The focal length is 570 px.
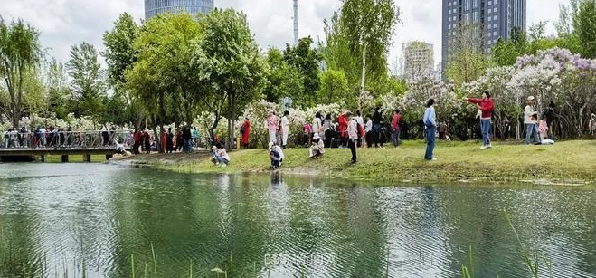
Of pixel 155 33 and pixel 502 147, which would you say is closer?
pixel 502 147

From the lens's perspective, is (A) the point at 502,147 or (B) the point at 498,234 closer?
(B) the point at 498,234

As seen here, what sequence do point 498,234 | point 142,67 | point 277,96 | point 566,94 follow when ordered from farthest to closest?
point 277,96, point 142,67, point 566,94, point 498,234

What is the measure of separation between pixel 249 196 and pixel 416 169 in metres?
6.33

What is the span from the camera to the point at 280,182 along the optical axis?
694 inches

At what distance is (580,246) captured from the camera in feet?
25.5

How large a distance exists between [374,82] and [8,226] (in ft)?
103

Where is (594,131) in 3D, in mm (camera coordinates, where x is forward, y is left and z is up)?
(25718, -13393, 327)

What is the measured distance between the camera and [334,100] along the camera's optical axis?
4902cm

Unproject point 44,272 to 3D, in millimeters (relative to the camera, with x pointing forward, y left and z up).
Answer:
(6881, 3087, -1621)

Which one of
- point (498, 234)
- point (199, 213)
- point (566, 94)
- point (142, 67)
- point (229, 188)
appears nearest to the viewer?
point (498, 234)

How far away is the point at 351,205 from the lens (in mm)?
12175

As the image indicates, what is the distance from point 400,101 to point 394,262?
2716cm

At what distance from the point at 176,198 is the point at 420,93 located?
2106 centimetres

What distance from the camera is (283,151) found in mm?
24185

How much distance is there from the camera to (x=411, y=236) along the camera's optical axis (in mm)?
8665

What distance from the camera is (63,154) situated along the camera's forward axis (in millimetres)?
40551

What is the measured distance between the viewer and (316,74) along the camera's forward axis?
54090 millimetres

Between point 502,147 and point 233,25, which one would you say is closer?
point 502,147

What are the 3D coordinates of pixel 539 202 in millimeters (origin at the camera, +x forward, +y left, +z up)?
(11918, -5055, -1325)

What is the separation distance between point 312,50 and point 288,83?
6950 mm

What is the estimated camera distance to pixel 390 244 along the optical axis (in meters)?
8.12

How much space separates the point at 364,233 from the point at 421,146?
767 inches
